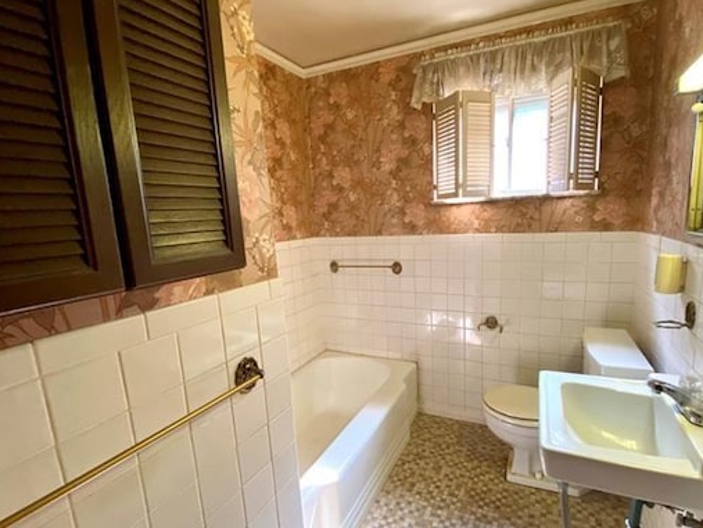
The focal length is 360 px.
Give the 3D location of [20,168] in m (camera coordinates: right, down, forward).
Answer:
(-0.48, -0.14, 0.57)

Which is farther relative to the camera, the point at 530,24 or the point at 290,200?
the point at 290,200

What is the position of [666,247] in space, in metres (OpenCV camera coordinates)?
(1.36, -0.07, 1.42)

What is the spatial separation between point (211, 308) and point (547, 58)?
213 cm

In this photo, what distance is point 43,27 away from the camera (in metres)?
0.59

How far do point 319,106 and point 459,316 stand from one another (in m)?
1.79

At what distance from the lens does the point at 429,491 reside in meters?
1.82

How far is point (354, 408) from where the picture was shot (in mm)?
2577

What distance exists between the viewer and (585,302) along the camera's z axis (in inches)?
78.2

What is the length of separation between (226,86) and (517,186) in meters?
1.81

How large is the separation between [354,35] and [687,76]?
5.67ft

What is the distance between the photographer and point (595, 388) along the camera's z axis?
1.19 meters

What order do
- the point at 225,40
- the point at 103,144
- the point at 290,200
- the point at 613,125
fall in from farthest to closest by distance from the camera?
the point at 290,200
the point at 613,125
the point at 225,40
the point at 103,144

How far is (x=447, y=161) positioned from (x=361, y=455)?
5.72 feet

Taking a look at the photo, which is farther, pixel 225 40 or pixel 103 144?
pixel 225 40

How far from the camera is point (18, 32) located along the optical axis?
57cm

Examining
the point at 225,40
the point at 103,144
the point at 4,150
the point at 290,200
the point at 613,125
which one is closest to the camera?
the point at 4,150

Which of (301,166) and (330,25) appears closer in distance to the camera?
(330,25)

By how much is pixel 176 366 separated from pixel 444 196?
6.10ft

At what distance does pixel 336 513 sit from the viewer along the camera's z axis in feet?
5.02

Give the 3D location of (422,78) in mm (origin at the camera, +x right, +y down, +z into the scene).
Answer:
(457, -1160, 2229)

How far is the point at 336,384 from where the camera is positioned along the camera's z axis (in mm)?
2690

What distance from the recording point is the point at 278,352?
3.63 ft
